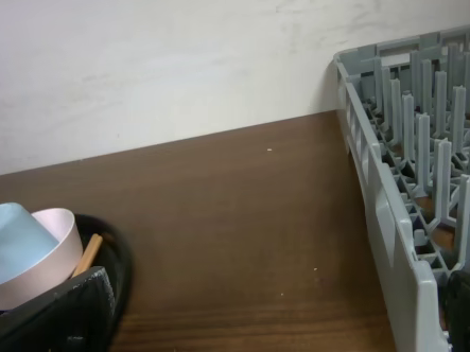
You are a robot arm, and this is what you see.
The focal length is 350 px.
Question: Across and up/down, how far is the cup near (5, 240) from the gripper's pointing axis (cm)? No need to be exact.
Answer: To line the gripper up with the cup near (5, 240) in its own frame, it should move 25 centimeters to the left and 13 centimeters down.

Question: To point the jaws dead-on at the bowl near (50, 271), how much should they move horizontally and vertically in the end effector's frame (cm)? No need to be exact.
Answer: Move 22 centimeters to the left and 16 centimeters down.

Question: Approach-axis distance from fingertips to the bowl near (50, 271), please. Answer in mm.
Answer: About 182 millimeters along the axis.

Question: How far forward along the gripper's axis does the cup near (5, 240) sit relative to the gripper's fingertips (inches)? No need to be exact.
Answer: About 7 inches, forward only.

